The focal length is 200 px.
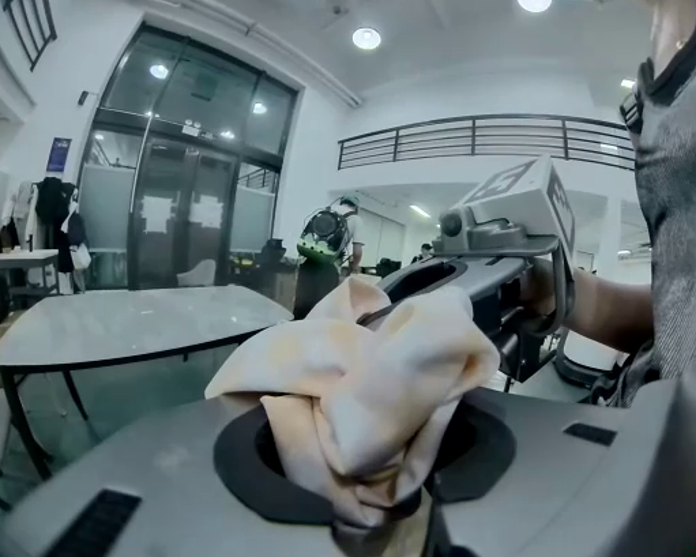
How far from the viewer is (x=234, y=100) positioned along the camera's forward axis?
2.849 meters

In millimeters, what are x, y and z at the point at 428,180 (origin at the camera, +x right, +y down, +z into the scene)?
(1391, -1716, 3218)

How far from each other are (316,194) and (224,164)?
79.80 inches

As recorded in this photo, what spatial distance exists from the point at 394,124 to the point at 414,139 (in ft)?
2.110

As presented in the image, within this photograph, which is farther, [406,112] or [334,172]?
[334,172]

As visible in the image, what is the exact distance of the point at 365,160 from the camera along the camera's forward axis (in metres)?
4.086

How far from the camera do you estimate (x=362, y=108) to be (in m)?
4.046

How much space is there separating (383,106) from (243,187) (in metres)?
3.463

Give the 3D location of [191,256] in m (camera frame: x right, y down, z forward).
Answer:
(-2.704, -0.358, 3.091)

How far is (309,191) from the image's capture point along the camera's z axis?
4.287 metres

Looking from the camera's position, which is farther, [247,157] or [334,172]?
[334,172]

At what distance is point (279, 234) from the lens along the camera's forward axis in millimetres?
4019

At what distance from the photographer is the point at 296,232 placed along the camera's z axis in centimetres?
427.7

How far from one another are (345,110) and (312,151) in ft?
5.267

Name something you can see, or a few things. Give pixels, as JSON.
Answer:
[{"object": "table", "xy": [123, 326]}, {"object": "tablecloth", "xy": [375, 382]}]

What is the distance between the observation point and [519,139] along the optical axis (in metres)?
2.214

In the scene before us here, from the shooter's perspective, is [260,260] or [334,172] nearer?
[260,260]

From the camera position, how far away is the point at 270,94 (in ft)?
10.789
